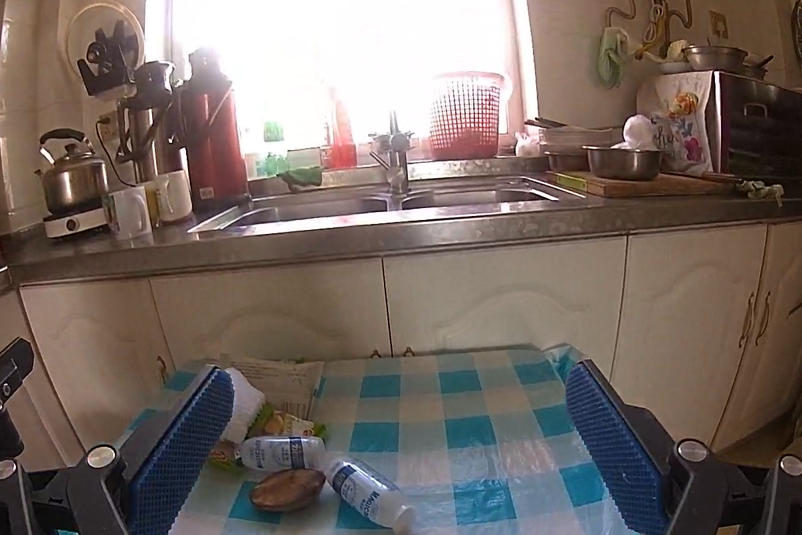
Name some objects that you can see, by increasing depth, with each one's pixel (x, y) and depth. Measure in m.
- white plastic bottle: [379, 500]; 0.307 m
- brown oval object: [293, 490]; 0.334 m
- white plastic bottle: [266, 454]; 0.370 m
- metal bowl: [727, 59]; 0.653 m
- white mug: [126, 211]; 0.661 m
- metal bowl: [624, 164]; 0.708 m
- white mug: [174, 197]; 0.770 m
- stainless steel kettle: [76, 182]; 0.775 m
- white cloth: [675, 106]; 0.822 m
- red thermos: [216, 164]; 0.907 m
- metal bowl: [576, 160]; 0.909 m
- stainless steel sink: [447, 197]; 0.932 m
- stainless steel sink: [280, 211]; 0.963 m
- red plastic basket: [465, 118]; 1.000 m

